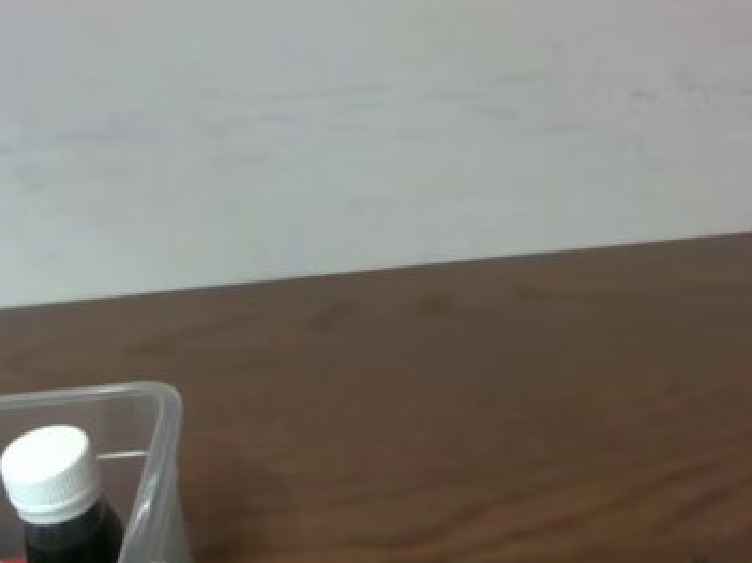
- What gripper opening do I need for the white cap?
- Approximately 2.9 cm
